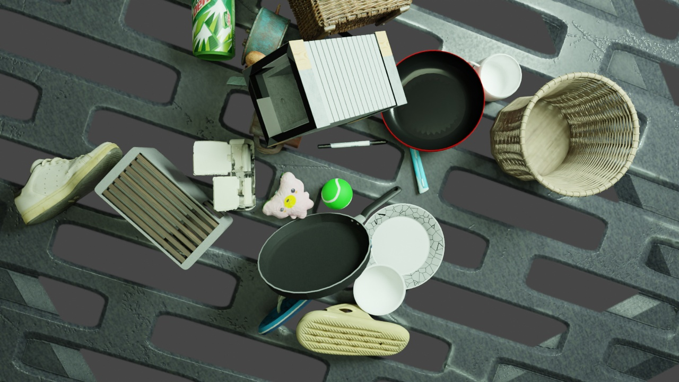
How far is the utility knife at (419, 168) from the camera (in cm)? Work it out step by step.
Edges: (414, 149), (424, 192)
True size across the view ≈ 9.6 cm
Size in the image = √((424 - 414)² + (192 - 149)²) = 44 px
Focal length ≈ 490 px
Depth = focal length · true size / size in the image = 490 · 9.6 / 44 = 106.9 cm
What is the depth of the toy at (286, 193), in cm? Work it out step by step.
Edges: (291, 172), (266, 215)
True size across the view ≈ 10.4 cm
Size in the image = √((291 - 266)² + (215 - 172)²) = 50 px
Depth = focal length · true size / size in the image = 490 · 10.4 / 50 = 101.9 cm
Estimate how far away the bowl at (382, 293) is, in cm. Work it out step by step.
Edges: (352, 290), (406, 290)
True size across the view ≈ 11.4 cm
Size in the image = 406 - 352 = 54 px
Depth = focal length · true size / size in the image = 490 · 11.4 / 54 = 103.4 cm
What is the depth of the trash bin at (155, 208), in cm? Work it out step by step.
Edges: (117, 163), (210, 247)
True size across the view ≈ 24.9 cm
Size in the image = √((210 - 117)² + (247 - 163)²) = 125 px
Depth = focal length · true size / size in the image = 490 · 24.9 / 125 = 97.6 cm
